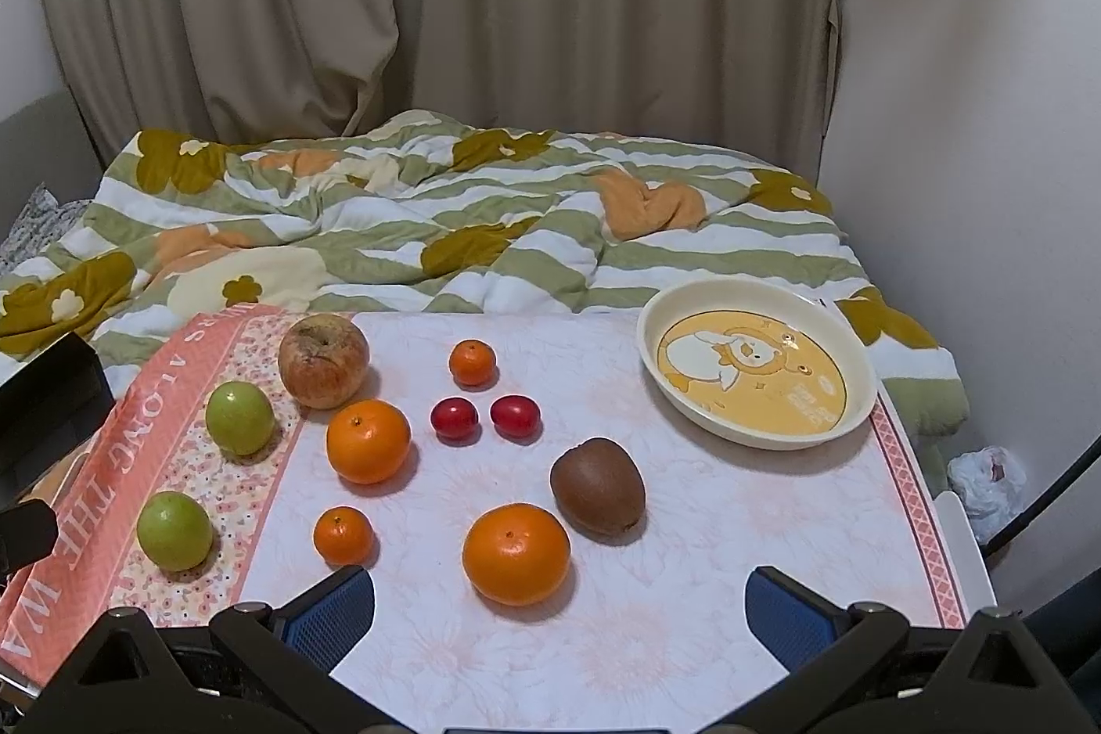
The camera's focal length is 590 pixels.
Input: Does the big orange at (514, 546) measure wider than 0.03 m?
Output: Yes.
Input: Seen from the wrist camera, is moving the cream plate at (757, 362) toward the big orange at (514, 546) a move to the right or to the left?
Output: left
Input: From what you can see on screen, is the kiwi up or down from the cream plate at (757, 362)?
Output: down
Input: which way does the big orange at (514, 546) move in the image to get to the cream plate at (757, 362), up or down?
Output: up
